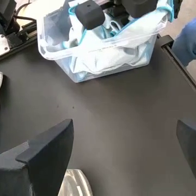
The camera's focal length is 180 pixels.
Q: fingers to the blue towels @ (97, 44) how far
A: 26.7 centimeters
